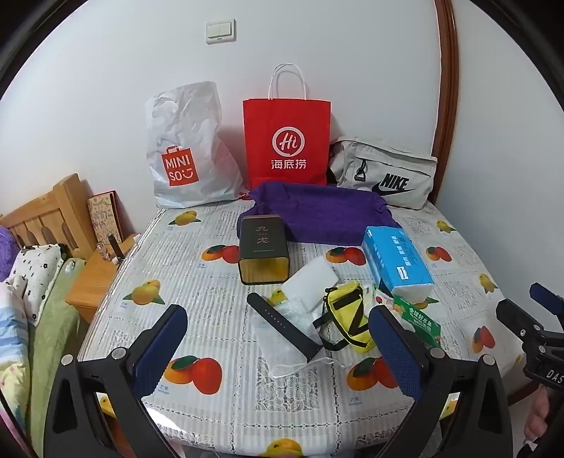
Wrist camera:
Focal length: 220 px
The dark tin box at [263, 254] appears at a camera distance of 33.2 centimeters.
The camera sees the red paper bag at [287, 141] at a depth of 52.8 centimeters.
The distance from the camera to the black watch strap at [282, 326] is 29.1 centimeters.
